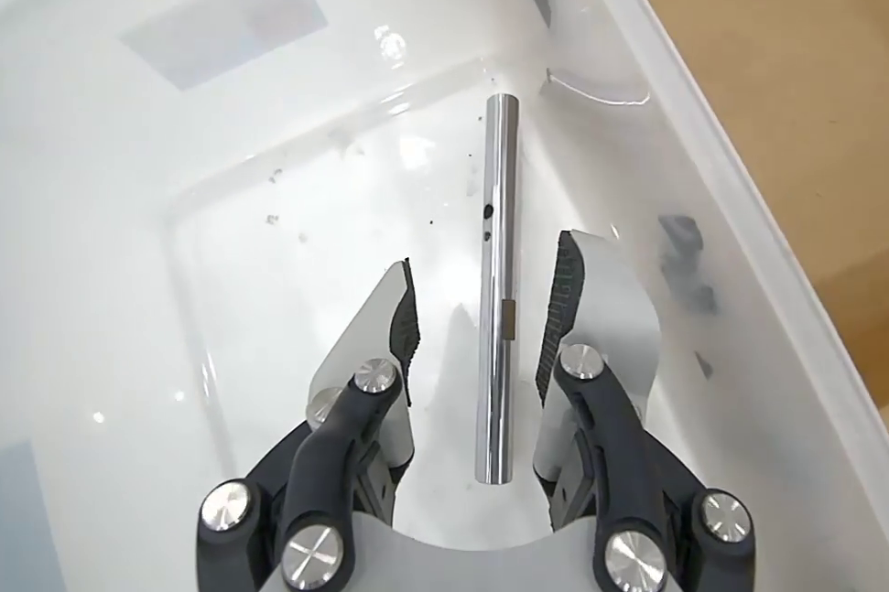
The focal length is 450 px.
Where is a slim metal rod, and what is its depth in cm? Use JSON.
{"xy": [499, 304], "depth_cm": 17.0}
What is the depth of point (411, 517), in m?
0.17
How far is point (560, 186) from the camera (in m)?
0.19
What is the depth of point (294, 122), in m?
0.20
